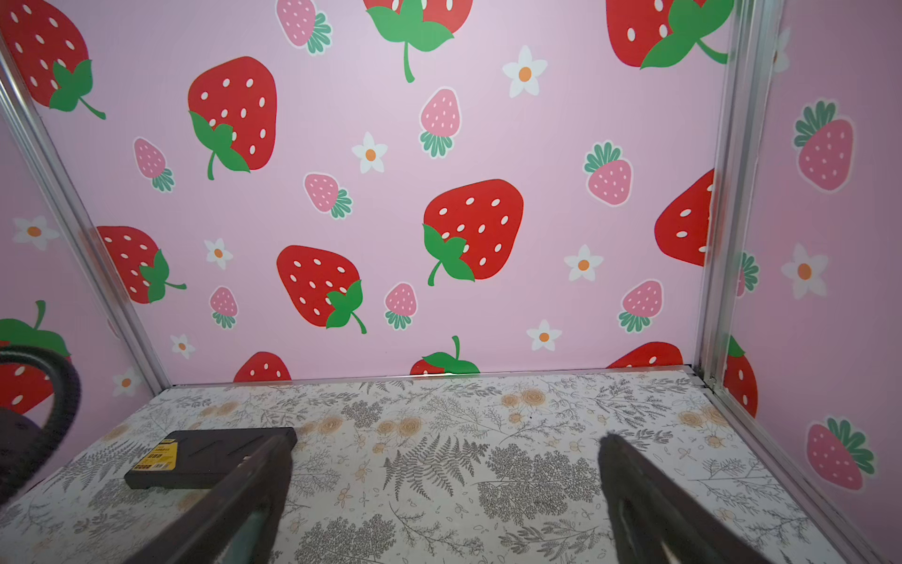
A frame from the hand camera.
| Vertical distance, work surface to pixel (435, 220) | 28.8 centimeters |
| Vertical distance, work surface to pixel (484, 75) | 48.7 centimeters |
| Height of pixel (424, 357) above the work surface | 2.2 centimeters |
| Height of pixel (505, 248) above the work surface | 22.5 centimeters |
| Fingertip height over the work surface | 31.0 centimeters |
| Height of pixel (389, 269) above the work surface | 21.0 centimeters |
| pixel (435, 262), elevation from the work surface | 21.4 centimeters |
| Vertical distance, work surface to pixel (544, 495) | 0.0 centimeters |
